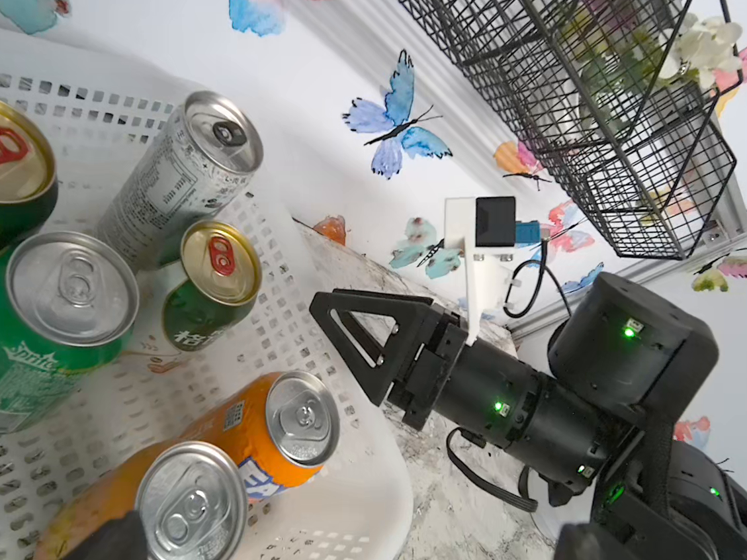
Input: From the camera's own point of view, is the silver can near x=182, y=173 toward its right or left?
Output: left
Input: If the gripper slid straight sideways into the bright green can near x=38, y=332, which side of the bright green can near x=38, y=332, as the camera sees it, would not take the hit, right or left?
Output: left
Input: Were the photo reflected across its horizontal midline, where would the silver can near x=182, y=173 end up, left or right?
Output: left
